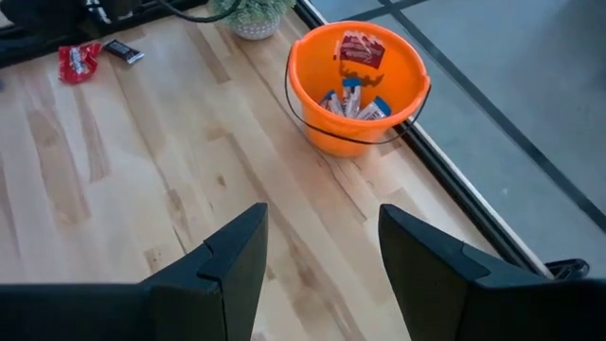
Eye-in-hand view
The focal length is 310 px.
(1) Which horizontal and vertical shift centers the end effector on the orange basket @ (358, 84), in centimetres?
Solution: 7.3 cm to the right and 1.1 cm up
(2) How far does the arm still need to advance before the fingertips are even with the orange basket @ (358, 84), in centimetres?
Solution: 37.7 cm
